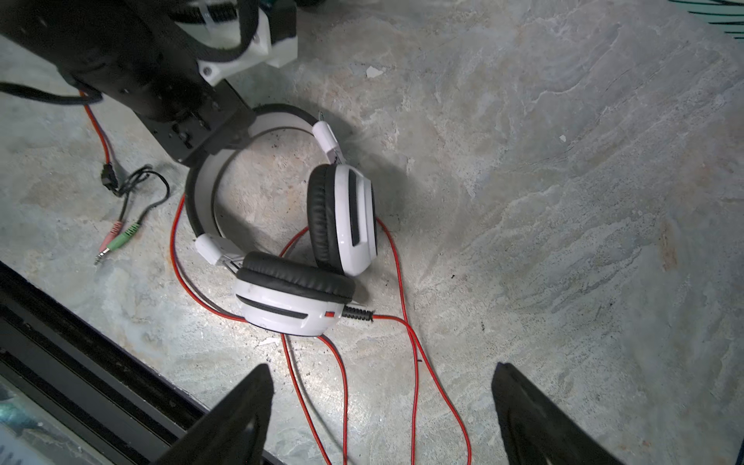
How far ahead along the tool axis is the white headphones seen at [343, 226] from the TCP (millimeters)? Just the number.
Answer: 128
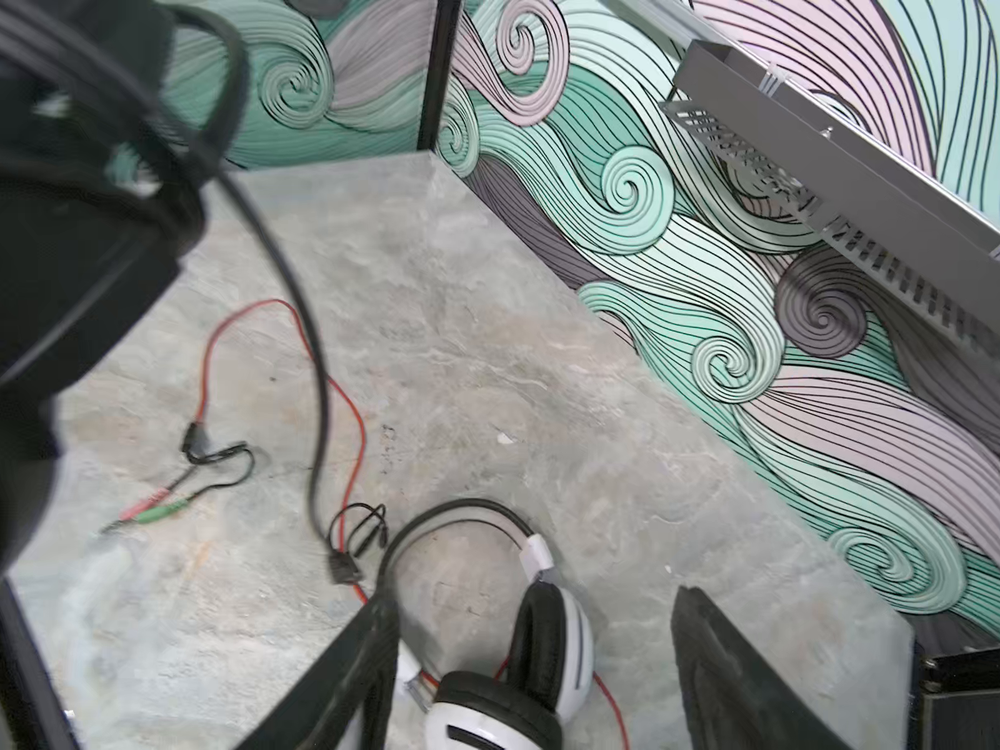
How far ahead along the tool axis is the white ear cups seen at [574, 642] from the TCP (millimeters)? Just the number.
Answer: 144
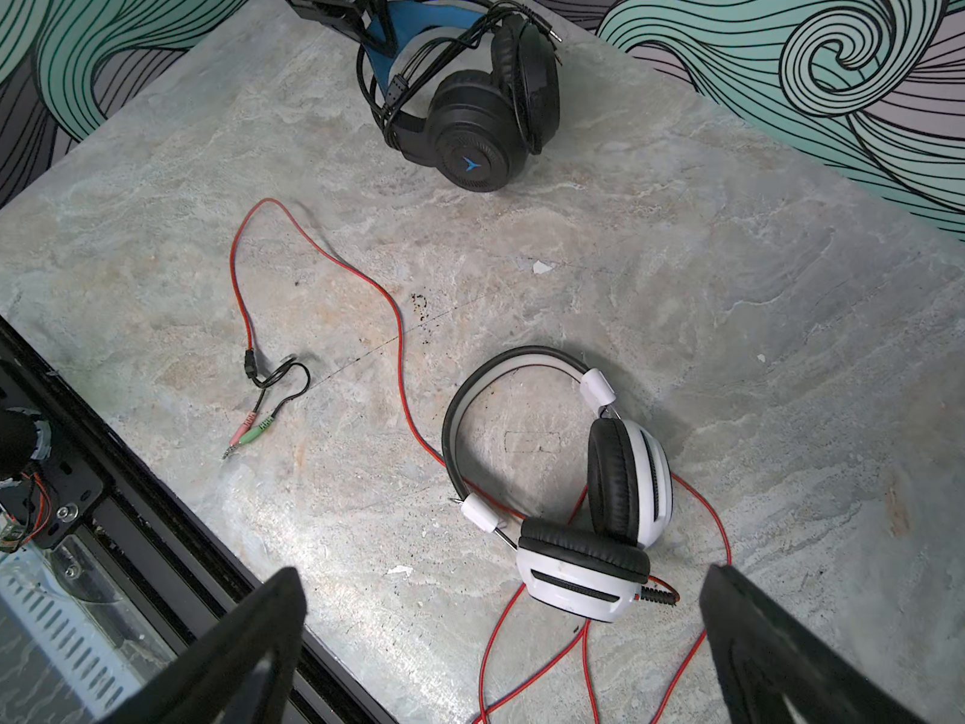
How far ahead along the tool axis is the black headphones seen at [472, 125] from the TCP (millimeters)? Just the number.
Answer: 340
